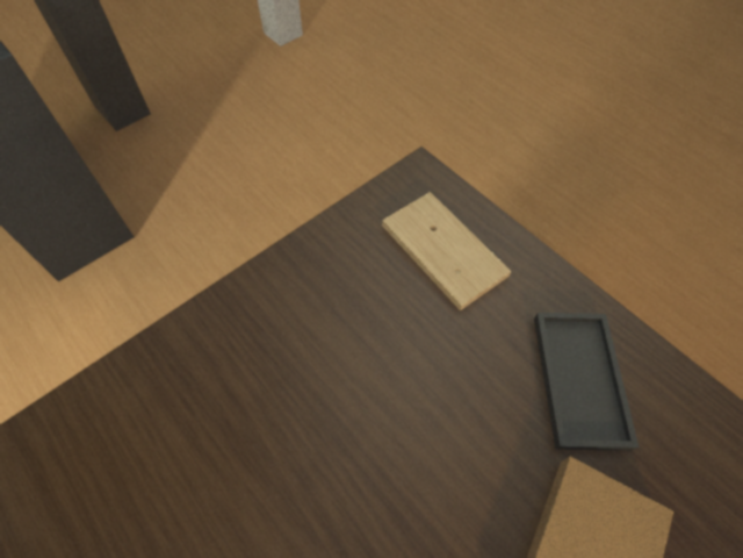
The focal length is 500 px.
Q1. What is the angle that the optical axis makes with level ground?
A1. around 59 deg

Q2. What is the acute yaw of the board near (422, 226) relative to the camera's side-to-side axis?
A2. around 54 deg

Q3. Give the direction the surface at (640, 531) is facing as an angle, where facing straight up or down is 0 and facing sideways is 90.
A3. around 0 deg

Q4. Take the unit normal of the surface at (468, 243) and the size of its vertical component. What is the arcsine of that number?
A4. around 90 deg

